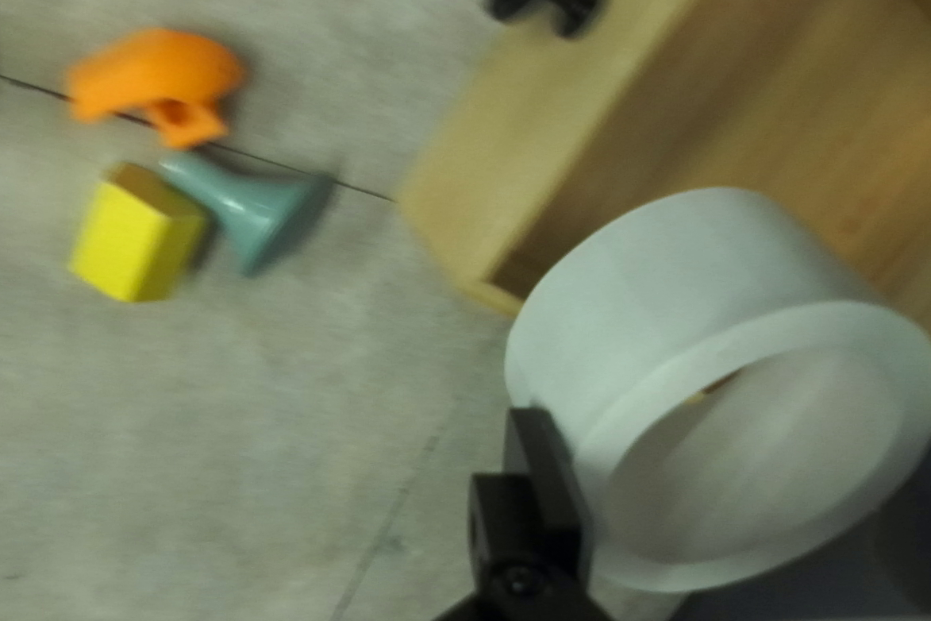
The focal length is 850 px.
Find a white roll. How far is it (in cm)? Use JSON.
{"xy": [698, 302], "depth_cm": 13.1}
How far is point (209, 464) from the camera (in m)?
0.447
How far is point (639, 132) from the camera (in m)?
0.299
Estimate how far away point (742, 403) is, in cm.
17.1
